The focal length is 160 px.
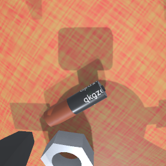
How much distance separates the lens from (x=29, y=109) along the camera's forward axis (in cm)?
13.5

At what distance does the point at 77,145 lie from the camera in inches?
4.67

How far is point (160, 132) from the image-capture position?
0.428 ft

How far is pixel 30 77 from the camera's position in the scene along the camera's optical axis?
128 mm

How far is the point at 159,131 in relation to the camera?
130 mm

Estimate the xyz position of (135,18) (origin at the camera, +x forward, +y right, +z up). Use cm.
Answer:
(10.9, 3.9, 4.8)

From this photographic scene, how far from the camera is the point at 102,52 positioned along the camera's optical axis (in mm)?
118

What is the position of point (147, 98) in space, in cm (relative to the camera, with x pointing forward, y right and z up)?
(12.4, 5.2, -1.3)

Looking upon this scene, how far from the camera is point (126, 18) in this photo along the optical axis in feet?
0.361

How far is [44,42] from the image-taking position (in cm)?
12.0

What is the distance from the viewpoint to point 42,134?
14.0 cm

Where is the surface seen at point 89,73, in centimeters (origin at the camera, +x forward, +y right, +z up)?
(12.3, 0.5, 0.7)
